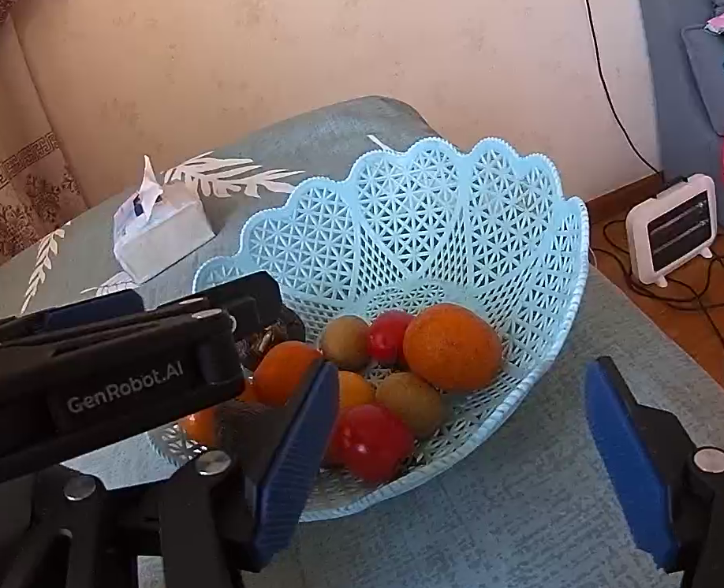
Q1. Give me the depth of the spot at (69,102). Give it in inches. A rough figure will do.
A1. It's about 41 in away.

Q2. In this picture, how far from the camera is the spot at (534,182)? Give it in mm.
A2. Its depth is about 206 mm.

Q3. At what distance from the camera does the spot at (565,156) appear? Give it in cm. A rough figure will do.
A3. I'd estimate 133 cm.

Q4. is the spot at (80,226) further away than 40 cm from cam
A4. Yes.

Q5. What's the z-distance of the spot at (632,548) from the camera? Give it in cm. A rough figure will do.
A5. Looks like 12 cm.

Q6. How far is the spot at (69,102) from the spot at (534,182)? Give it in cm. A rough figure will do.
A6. The distance is about 129 cm.

